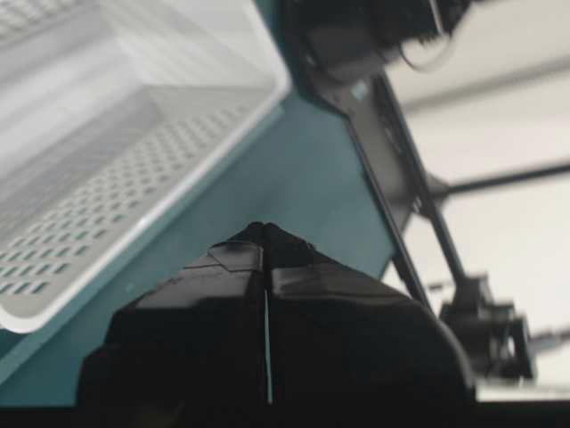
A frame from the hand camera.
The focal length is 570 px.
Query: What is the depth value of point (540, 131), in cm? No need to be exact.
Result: Its depth is about 127 centimeters.
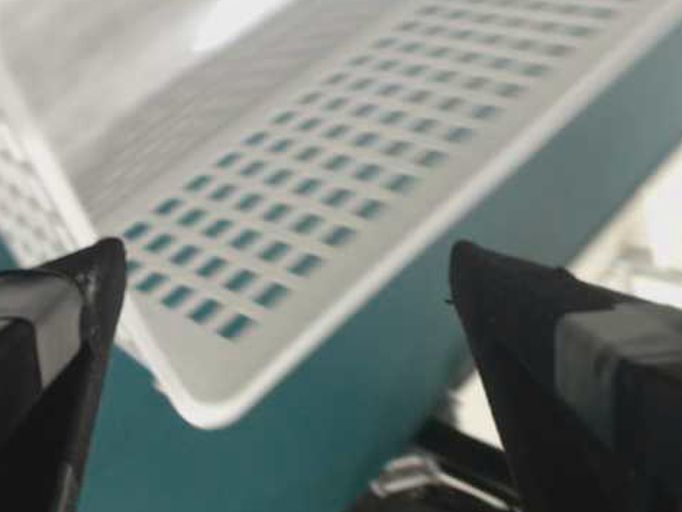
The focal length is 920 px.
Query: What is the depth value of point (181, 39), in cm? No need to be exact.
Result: Its depth is about 37 centimeters.
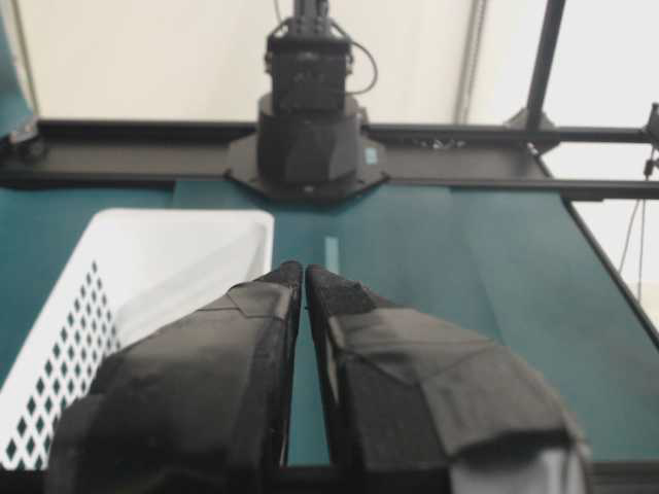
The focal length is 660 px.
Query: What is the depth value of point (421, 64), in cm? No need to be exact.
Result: Its depth is about 138 centimeters.
